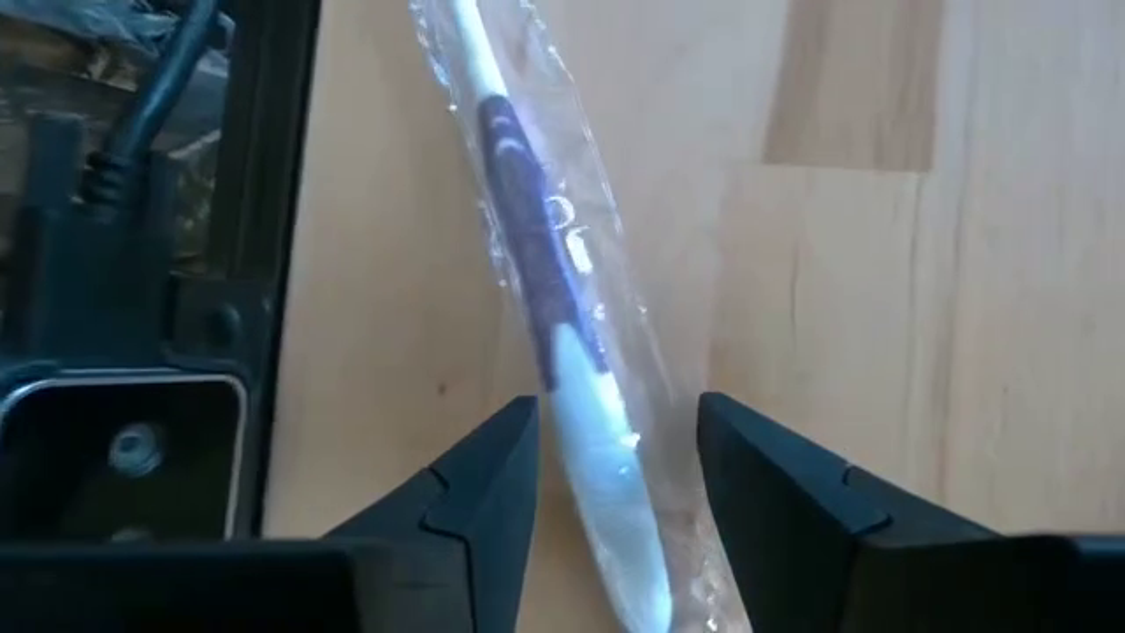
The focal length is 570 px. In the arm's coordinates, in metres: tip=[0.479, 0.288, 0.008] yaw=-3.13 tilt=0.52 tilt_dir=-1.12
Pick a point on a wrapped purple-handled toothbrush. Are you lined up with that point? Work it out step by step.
Wrapped purple-handled toothbrush: pixel (526, 247)
Going straight down, the gripper lands at: (629, 411)
Gap right in the picture: about -0.019 m
Gap up in the picture: about 0.032 m
Picture right, in the arm's axes = (cos(yaw), sin(yaw)) = (cos(-3.13), sin(-3.13)) = (-1.000, -0.012)
Picture up, in the arm's axes = (-sin(yaw), cos(yaw)) = (0.012, -1.000)
Move = gap right * picture right + gap up * picture up = -0.019 * (-1.000, -0.012) + 0.032 * (0.012, -1.000) = (0.019, -0.032) m
Goal = tip + move = (0.479, 0.288) + (0.019, -0.032) = (0.498, 0.256) m
Length of the move = sqrt(0.019^2 + (-0.032)^2) = 0.037 m
Lined up (within 0.02 m)? 0.037 >= 0.02, so no
